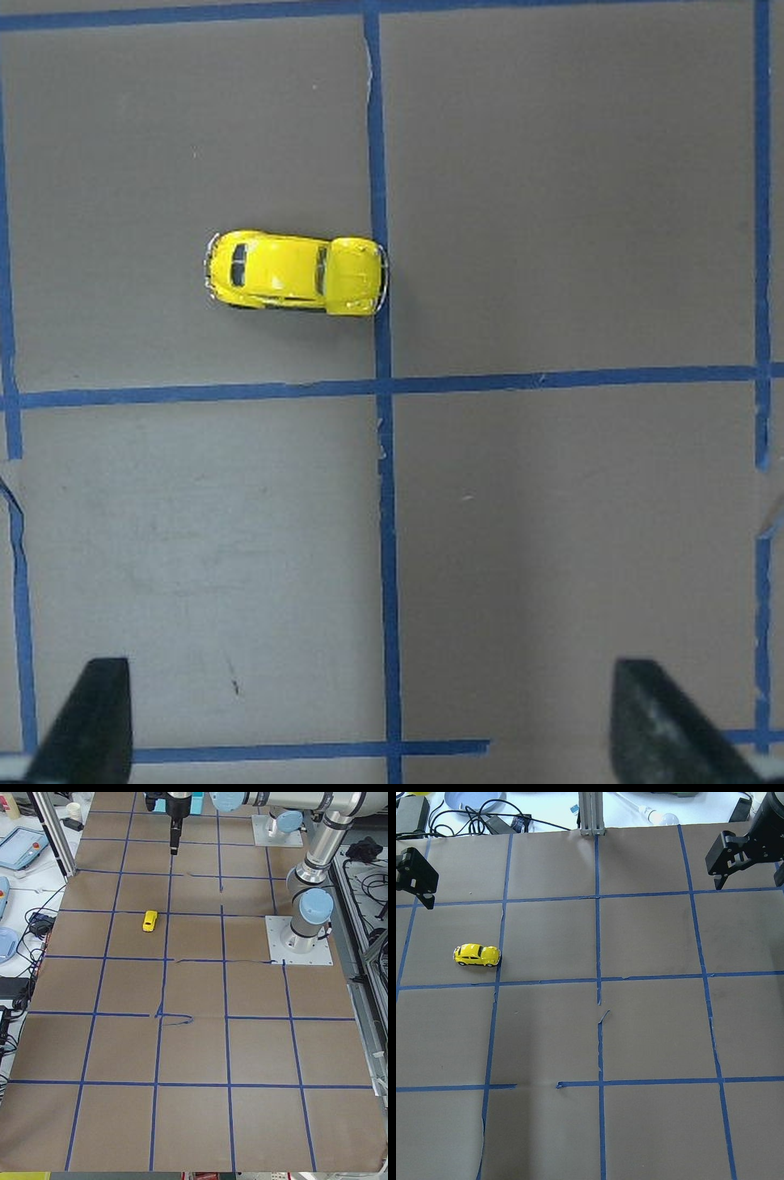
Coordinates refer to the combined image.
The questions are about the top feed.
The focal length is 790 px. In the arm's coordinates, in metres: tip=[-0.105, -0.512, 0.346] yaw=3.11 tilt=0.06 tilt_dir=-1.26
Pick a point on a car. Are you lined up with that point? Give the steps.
Car: at (294, 273)
Going straight down, the gripper lands at: (335, 457)
Error right in the picture: about -0.024 m
Error up in the picture: about 0.115 m
Picture right, in the arm's axes = (cos(yaw), sin(yaw)) = (cos(3.11), sin(3.11)) = (-1.000, 0.032)
Picture up, in the arm's axes = (-sin(yaw), cos(yaw)) = (-0.032, -1.000)
Move = error right * picture right + error up * picture up = -0.024 * (-1.000, 0.032) + 0.115 * (-0.032, -1.000) = (0.020, -0.116) m
New position = tip + move = (-0.105, -0.512) + (0.020, -0.116) = (-0.085, -0.628) m
Distance to move = sqrt(0.020^2 + (-0.116)^2) = 0.118 m
Lined up (within 0.02 m)? 0.118 >= 0.02, so no
